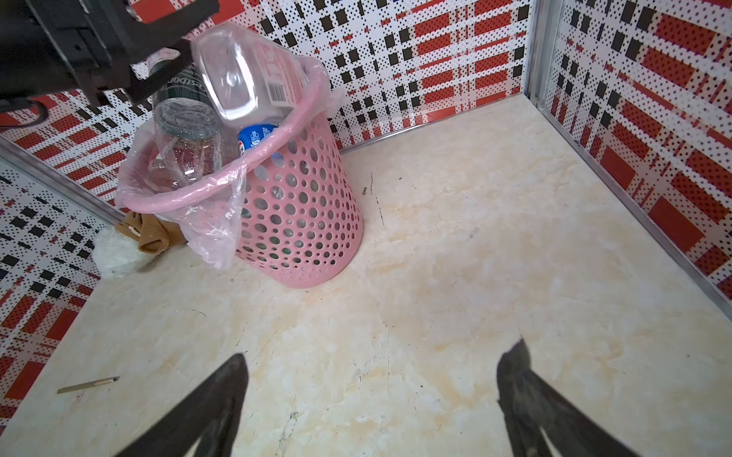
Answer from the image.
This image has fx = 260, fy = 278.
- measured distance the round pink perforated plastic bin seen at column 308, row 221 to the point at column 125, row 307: 53.1 centimeters
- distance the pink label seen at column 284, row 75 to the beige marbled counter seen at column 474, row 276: 34.1 centimeters
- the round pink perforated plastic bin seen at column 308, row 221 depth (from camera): 32.8 centimeters
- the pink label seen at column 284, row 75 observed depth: 26.3 centimeters
